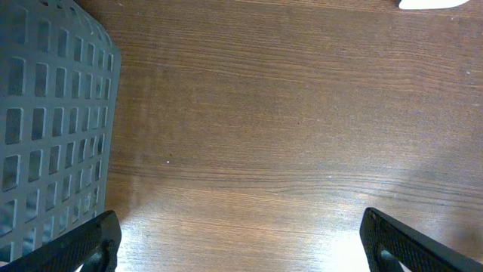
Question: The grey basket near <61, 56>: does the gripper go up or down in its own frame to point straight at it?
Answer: up

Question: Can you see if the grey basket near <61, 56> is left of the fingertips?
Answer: yes

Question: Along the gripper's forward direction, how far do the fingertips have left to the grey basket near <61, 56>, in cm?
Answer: 16.2

